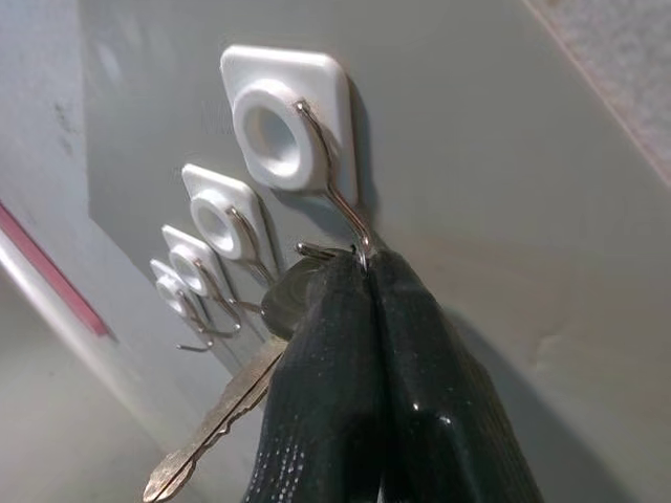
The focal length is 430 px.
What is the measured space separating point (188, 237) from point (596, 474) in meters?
0.185

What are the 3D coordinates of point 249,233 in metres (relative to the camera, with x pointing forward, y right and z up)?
(0.162, -0.032, 0.005)

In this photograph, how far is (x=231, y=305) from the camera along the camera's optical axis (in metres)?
0.231

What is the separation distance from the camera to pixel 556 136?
0.076 metres

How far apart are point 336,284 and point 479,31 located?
2.07 inches

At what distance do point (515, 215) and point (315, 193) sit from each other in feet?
0.184

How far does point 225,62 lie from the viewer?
0.118m

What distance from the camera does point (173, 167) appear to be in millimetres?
185

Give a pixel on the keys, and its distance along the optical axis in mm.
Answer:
(225, 414), 100 mm

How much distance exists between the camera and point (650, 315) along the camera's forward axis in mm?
82

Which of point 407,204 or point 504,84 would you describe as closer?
point 504,84

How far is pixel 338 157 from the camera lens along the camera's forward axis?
109mm

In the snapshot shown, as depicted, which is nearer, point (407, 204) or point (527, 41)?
point (527, 41)

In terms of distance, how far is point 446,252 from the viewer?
0.357 feet

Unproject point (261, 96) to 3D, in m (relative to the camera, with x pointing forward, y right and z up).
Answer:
(0.109, -0.019, 0.038)

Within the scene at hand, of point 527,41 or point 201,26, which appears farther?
point 201,26

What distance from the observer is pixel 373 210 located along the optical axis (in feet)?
0.386

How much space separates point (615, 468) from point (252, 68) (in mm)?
143
